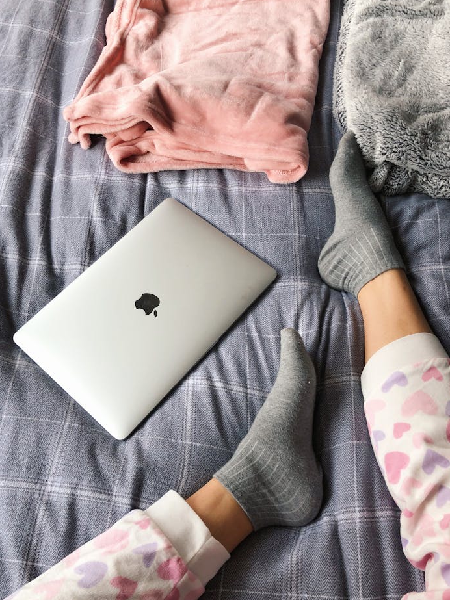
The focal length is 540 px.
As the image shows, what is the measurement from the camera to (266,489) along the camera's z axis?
2.51 feet

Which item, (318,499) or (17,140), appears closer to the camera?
(318,499)

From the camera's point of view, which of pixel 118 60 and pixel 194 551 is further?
pixel 118 60

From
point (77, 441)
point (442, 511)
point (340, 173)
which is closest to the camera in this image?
point (442, 511)

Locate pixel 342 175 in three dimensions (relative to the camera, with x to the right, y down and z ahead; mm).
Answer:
(219, -232, 999)

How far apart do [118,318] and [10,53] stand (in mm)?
735

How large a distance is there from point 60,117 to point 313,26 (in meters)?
0.59

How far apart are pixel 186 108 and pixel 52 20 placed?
0.48 meters

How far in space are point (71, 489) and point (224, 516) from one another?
0.21 m

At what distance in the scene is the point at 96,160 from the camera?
1.07 metres

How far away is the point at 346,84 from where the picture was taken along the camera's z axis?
107 cm

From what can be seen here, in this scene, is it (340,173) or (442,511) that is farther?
(340,173)

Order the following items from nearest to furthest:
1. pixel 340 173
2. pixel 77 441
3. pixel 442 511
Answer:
pixel 442 511 < pixel 77 441 < pixel 340 173

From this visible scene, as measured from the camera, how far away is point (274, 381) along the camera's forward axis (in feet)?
2.77

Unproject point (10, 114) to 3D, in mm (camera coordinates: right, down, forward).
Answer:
(-442, -384, 1114)

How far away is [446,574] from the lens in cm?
62

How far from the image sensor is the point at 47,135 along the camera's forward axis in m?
1.11

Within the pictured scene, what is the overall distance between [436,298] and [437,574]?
425 mm

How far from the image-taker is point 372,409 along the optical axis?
0.77 m

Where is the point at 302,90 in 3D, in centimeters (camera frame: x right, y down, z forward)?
(16, -43, 109)

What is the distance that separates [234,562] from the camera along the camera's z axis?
708 millimetres

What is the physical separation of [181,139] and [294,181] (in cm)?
23

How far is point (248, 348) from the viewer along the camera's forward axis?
0.88 metres
